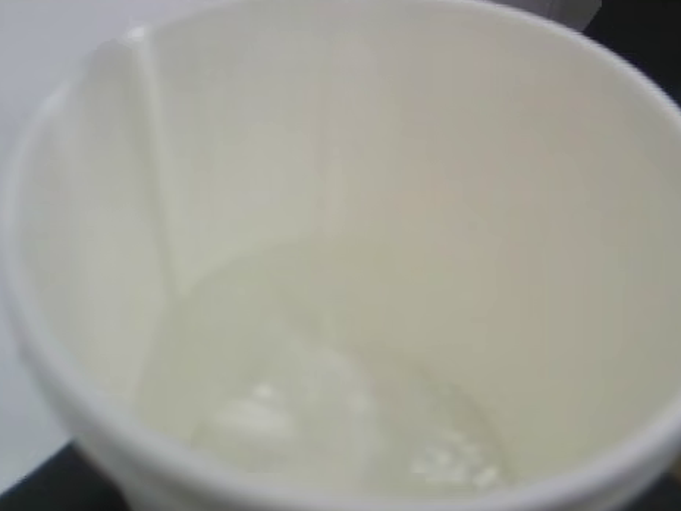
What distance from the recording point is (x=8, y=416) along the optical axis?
279 millimetres

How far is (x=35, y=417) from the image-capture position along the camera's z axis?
28.0 cm

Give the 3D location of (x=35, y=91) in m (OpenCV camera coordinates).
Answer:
(-0.199, -0.107, 0.470)

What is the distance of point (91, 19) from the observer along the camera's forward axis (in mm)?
562

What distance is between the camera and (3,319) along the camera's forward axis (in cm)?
31.8

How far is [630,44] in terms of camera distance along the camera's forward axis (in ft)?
3.527

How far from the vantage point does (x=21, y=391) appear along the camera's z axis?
0.946ft

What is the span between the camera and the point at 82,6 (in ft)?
1.905

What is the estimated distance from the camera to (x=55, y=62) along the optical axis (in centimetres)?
50.2

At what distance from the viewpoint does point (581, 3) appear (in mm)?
1720
